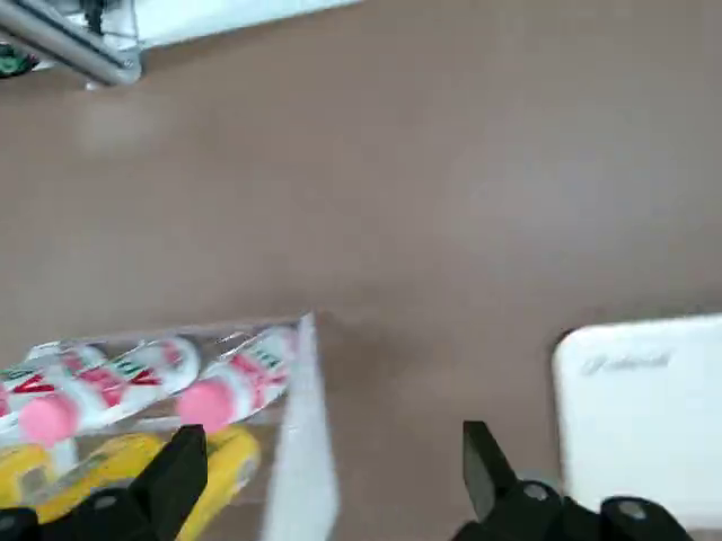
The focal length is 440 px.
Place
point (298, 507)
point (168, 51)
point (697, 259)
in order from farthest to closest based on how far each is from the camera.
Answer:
point (168, 51) → point (697, 259) → point (298, 507)

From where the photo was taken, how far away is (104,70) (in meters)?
0.498

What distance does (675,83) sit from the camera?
454 mm

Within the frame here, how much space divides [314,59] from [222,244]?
0.801 ft

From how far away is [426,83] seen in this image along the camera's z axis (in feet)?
1.607

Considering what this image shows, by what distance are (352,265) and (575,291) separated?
25.0 cm

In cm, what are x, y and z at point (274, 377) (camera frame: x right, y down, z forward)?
(-8.5, 10.1, 42.2)

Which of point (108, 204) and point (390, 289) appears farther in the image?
point (108, 204)

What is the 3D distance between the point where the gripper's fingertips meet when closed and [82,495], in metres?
0.325

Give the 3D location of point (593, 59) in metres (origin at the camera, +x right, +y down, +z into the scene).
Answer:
(0.248, -0.229, 0.464)

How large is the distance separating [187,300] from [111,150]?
215 mm

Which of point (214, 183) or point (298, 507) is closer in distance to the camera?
point (298, 507)

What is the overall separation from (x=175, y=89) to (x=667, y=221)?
584 millimetres

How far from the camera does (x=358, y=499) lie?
522mm

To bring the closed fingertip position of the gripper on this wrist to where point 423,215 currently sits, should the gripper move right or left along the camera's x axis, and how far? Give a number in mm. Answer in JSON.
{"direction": "right", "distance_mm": 78}

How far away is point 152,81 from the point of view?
0.537 meters

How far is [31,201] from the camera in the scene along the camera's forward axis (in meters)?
0.569

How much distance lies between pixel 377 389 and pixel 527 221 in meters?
0.256

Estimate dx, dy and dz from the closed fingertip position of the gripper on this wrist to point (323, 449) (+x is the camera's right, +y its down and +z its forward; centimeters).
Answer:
(-3.8, 15.7, 36.7)

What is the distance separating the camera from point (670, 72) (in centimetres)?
45.4

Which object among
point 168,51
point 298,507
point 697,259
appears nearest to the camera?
point 298,507

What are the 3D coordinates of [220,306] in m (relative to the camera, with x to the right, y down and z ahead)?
(-0.174, 0.041, 0.537)

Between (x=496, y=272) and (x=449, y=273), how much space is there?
52 mm

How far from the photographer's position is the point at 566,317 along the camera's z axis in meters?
0.479

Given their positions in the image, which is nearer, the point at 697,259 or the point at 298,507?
the point at 298,507

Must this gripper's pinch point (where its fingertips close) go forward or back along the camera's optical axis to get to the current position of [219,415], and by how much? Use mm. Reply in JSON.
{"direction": "forward", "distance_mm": 180}

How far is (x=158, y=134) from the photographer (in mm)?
539
